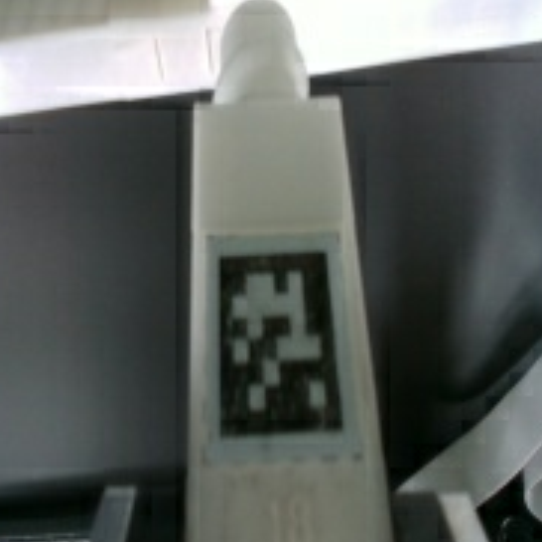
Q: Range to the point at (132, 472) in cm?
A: 41.3 centimetres.
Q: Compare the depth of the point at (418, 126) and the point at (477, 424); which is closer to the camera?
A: The point at (418, 126).
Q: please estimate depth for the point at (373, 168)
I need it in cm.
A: 25.2 centimetres.
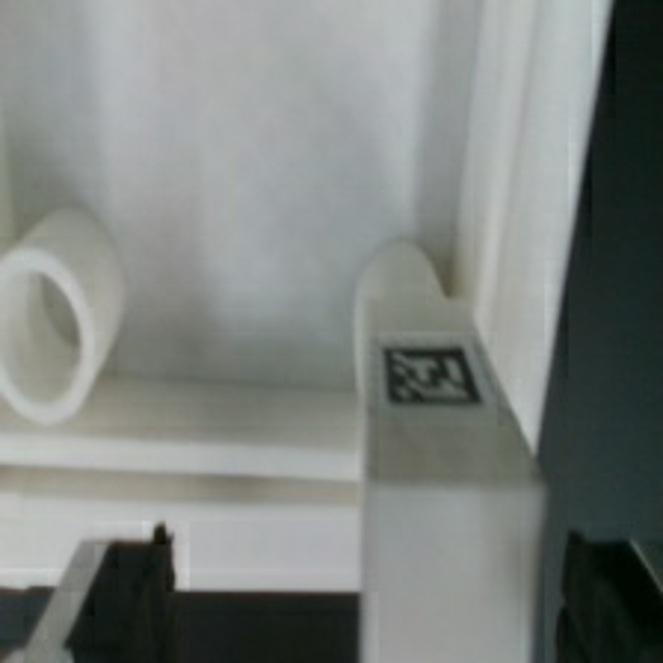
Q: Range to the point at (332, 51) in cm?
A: 15.3 centimetres.
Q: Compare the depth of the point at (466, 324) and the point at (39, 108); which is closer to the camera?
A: The point at (466, 324).
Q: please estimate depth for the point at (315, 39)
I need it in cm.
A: 15.2 centimetres.
